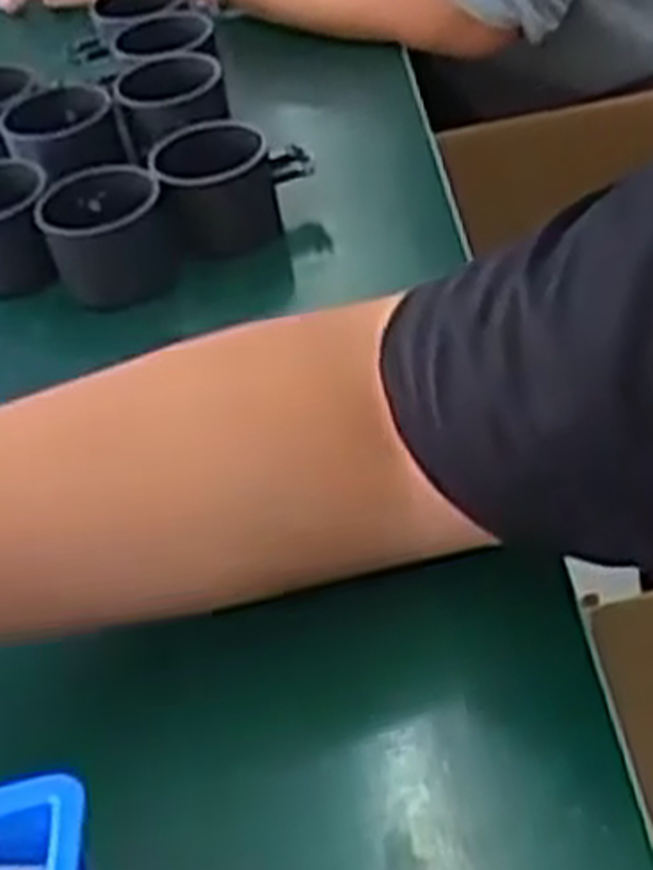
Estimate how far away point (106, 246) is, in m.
0.65
